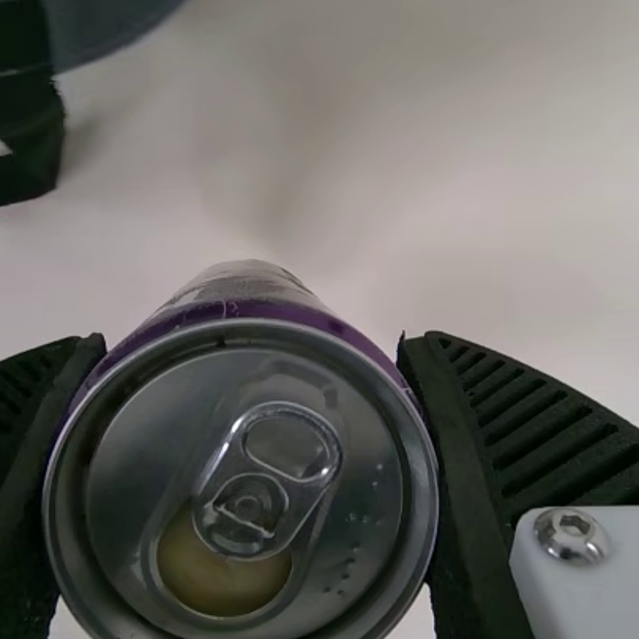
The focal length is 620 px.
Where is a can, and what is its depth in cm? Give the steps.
Pixel: (240, 494)
Edges: (95, 368), (388, 629)
Span in the image = √((388 - 95)² + (629 - 368)²) = 392 px
Real span ≈ 5.6 cm
Distance from the camera = focal length · real span / span in the image = 620 · 5.6 / 392 = 8.9 cm
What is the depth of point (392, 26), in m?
0.31
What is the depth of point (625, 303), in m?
0.32
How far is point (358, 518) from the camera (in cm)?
8.8
